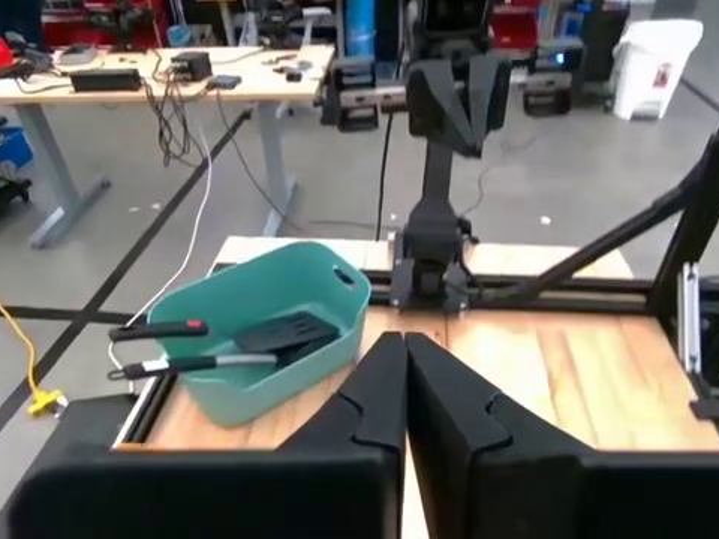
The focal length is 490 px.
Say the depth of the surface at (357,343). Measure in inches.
26.9 in
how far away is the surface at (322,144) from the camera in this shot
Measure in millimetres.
3463 mm
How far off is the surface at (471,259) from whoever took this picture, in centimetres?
90.2 cm
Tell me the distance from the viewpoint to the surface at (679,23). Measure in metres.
3.366 m
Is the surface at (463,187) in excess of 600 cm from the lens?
no
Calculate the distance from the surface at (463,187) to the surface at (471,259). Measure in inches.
83.7 in
